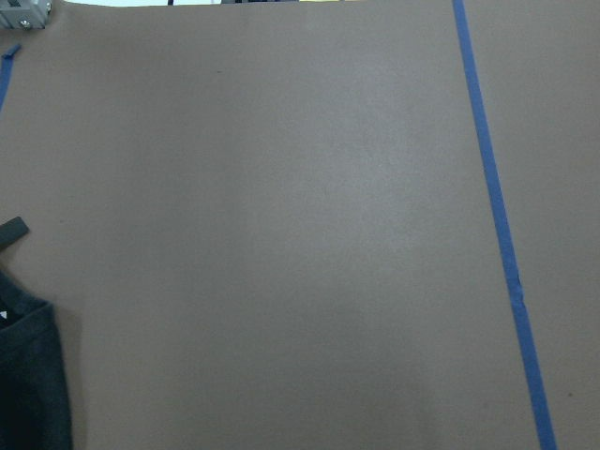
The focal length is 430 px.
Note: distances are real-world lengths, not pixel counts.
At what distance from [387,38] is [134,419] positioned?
358 mm

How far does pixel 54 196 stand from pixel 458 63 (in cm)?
34.8

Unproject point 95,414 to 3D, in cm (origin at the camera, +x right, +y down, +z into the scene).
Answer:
(-13.0, 12.1, 27.2)

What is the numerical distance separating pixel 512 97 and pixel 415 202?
0.131m

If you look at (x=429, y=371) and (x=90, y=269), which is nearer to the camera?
(x=429, y=371)

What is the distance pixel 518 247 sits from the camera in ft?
1.023

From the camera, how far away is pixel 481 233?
0.316 m

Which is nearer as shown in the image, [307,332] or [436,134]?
[307,332]

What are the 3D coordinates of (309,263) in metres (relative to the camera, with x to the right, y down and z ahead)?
(0.006, 0.029, 0.309)

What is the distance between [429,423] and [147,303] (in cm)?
20.1

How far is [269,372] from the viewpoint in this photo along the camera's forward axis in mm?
281

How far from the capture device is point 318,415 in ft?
0.890

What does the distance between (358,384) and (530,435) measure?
0.108m

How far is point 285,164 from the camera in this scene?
33.9cm

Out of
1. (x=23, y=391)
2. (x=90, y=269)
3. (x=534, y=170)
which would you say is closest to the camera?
(x=23, y=391)

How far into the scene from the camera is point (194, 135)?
350mm

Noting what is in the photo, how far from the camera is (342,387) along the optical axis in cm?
27.7

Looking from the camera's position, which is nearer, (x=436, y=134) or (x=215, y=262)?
(x=215, y=262)

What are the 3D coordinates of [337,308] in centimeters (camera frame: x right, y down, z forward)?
(2.5, 5.8, 29.6)

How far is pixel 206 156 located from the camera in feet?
1.123

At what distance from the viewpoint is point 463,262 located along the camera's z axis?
1.010 ft

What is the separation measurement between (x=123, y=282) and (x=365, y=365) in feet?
0.577

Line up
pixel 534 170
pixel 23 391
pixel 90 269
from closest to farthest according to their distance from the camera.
pixel 23 391, pixel 90 269, pixel 534 170
